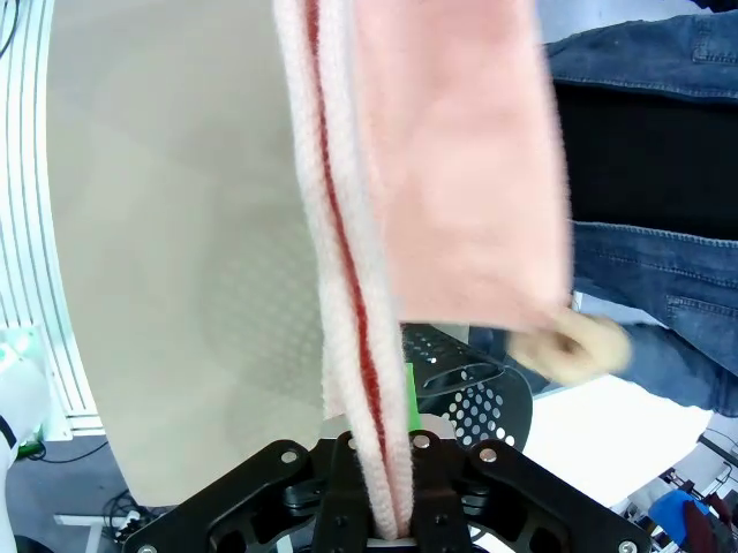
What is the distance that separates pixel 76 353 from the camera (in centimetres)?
60.7

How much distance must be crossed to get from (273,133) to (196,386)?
1.198ft

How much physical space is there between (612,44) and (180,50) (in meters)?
0.505

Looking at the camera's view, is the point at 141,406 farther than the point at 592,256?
Yes

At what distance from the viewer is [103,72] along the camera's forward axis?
39.5cm

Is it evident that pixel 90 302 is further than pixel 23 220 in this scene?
No

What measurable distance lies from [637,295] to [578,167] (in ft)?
0.501

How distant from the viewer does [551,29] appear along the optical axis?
1481 millimetres

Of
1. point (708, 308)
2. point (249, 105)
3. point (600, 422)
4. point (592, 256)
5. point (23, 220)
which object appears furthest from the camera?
point (600, 422)

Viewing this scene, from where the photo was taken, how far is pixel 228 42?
437 mm

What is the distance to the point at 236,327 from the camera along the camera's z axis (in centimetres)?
54.7

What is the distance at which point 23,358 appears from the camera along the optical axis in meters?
0.552

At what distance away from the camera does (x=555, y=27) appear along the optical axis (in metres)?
1.483

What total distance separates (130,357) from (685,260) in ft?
2.211

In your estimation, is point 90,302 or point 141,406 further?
point 141,406

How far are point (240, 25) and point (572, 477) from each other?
1206mm

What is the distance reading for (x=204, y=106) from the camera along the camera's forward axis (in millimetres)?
453

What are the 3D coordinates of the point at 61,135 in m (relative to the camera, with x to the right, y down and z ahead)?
(-0.390, -0.188, 0.400)

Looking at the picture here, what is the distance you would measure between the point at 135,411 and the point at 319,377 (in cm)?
28.8

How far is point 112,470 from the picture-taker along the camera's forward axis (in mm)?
1447

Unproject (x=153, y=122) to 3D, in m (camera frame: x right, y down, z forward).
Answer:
(-0.266, -0.199, 0.438)

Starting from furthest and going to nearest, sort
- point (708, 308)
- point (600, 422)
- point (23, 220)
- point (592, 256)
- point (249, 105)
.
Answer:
point (600, 422), point (23, 220), point (249, 105), point (592, 256), point (708, 308)

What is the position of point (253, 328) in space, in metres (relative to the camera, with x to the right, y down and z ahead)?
(-0.161, 0.061, 0.555)
